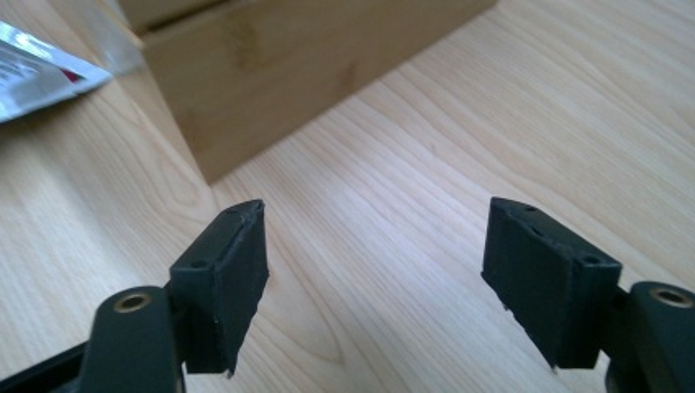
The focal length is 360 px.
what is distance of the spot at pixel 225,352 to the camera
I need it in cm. 6.8 cm
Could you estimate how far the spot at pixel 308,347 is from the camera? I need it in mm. 130 mm
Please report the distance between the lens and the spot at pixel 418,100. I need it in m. 0.194 m
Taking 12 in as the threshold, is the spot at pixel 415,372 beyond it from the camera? no
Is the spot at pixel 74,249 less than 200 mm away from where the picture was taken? yes
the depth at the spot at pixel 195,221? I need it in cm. 15.0 cm
